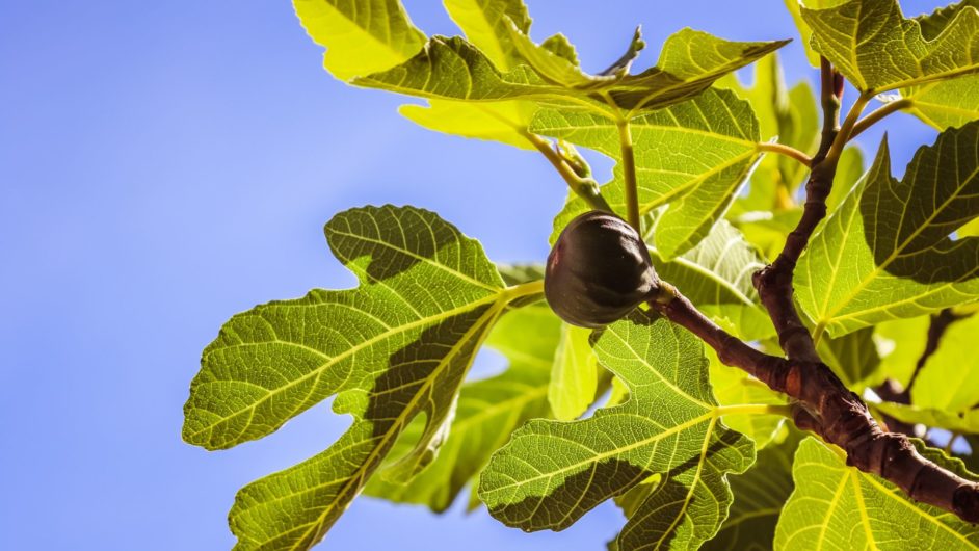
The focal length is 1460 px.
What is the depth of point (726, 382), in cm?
66.2
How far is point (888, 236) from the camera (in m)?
0.579
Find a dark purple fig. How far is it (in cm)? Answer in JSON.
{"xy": [598, 270], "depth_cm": 53.3}
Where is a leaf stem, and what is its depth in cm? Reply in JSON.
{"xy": [629, 174], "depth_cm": 59.3}
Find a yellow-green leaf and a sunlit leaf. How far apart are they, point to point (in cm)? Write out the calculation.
Yellow-green leaf: pixel (629, 446), depth ~ 57.2 cm
Sunlit leaf: pixel (525, 82), depth ~ 53.8 cm
Offset in the image plane ~ 14.4 cm
Depth offset = 57.2 - 53.8 = 3.4 cm
Distance = sqrt(offset in the image plane**2 + depth offset**2) = sqrt(14.4**2 + 3.4**2) = 14.8 cm
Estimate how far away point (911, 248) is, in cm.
57.7
